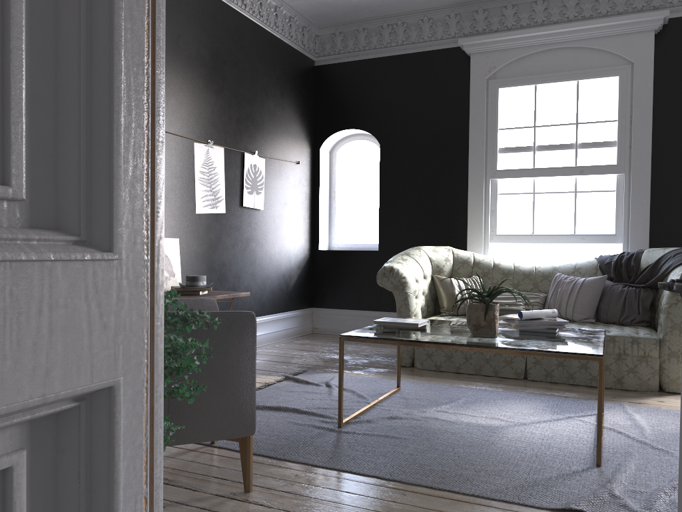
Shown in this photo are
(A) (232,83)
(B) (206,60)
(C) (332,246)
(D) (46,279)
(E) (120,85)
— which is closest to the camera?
(D) (46,279)

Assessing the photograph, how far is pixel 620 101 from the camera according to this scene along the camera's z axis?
6.08m

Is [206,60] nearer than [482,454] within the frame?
No

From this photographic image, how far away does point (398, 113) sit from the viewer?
7.19m

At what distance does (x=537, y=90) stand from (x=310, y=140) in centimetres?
280

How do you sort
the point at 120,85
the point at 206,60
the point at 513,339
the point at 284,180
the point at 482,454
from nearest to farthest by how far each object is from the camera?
the point at 120,85
the point at 482,454
the point at 513,339
the point at 206,60
the point at 284,180

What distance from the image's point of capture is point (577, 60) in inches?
246

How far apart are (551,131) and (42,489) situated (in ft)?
21.3

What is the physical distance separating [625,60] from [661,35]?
1.37 feet

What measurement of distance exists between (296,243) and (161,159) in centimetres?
648

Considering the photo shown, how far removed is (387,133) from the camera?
7249 millimetres

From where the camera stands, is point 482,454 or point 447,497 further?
point 482,454

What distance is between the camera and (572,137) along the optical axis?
20.7 feet

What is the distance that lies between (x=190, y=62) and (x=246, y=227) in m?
1.74

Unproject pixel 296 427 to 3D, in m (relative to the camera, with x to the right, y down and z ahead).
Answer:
(-0.27, 0.95, 3.55)

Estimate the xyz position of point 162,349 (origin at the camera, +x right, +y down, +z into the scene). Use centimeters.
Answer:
(-26, 12, 86)

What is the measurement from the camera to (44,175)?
72 cm

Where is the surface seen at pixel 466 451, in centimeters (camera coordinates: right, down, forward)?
(67, 98, 315)

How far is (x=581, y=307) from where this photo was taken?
533cm

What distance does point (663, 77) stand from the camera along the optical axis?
236 inches

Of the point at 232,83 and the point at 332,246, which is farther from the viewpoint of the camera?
the point at 332,246

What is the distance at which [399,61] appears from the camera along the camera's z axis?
7168 mm

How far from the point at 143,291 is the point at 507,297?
5.16m
